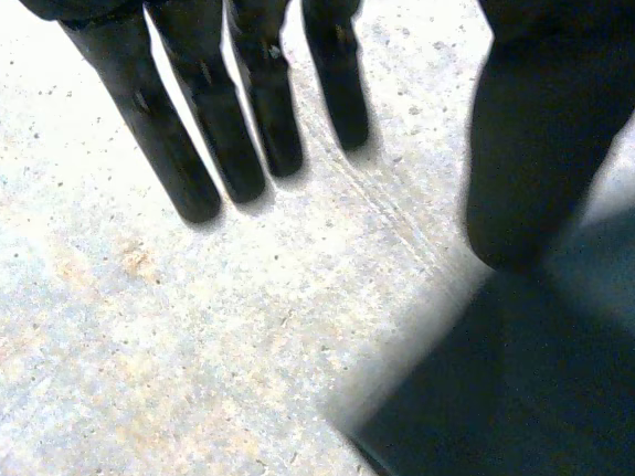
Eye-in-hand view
Q: Using depth, how far is the point at <324, 122> from the point at <148, 253>? [mm] Number only.
A: 246
Q: What is the depth value of the point at <148, 253>? [mm] Number only.
A: 453
Q: How far from the camera would you say the point at <198, 298> is? [mm] Number only.
A: 448
Q: How far would I have to move to get from the point at <353, 341> to the point at <22, 254> in a straight line? [mm] Number only.
A: 346
